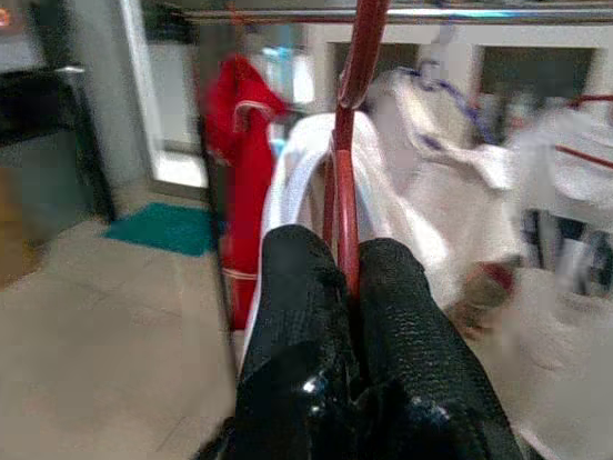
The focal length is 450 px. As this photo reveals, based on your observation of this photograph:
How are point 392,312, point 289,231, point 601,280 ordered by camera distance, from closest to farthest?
point 392,312, point 289,231, point 601,280

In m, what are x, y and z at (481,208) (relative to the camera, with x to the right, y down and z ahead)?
(0.203, -0.025, 0.515)

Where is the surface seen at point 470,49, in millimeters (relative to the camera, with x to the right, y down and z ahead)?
(360, -396, 963)

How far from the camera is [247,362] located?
65 mm

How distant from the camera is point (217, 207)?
837mm

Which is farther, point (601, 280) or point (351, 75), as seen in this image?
point (601, 280)

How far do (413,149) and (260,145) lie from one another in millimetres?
210

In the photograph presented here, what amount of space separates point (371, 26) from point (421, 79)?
1.905 feet

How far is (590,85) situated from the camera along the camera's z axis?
0.90 metres

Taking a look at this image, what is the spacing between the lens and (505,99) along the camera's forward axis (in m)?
1.03

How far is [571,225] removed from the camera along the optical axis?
1.899 ft

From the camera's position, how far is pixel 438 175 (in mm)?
572

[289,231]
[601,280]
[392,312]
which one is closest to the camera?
[392,312]

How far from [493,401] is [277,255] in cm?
4.2

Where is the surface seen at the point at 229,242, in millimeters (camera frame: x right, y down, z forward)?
(-106, 17, 617)

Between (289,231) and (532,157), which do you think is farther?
(532,157)

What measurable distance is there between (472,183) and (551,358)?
11.78 inches

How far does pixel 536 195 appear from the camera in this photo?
0.60 metres

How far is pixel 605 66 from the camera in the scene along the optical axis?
86.8cm

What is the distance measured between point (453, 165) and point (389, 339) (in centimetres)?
51.8

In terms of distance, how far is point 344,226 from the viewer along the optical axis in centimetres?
9.2

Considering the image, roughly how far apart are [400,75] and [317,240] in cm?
58.7

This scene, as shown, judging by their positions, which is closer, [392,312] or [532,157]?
[392,312]
